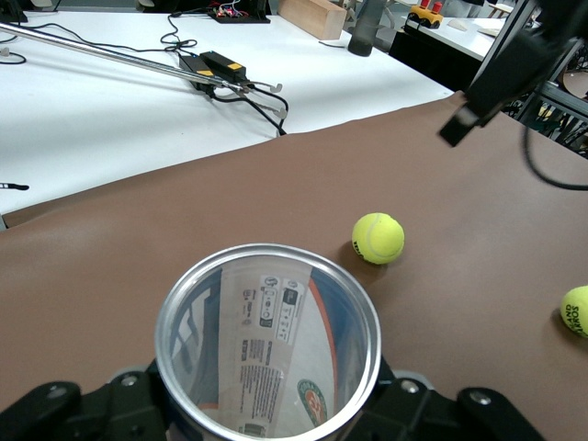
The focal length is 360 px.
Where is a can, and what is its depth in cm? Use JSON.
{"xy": [268, 335], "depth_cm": 17.1}
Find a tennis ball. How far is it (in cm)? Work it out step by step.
Pixel: (377, 236)
Endpoints: (352, 238), (403, 238)
Size in the image = 403 − 352 = 51 px
True size ≈ 6.5 cm
Depth = focal length × true size / size in the image = 360 × 6.5 / 51 = 45.9 cm
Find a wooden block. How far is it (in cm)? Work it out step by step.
Pixel: (319, 17)
Endpoints: (287, 19), (344, 19)
Size in the image = 344 − 287 = 57 px
True size ≈ 19.8 cm
Depth = focal length × true size / size in the image = 360 × 19.8 / 57 = 125.1 cm
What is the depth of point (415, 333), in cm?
41.5
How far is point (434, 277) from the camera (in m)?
0.486
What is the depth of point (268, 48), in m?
0.986
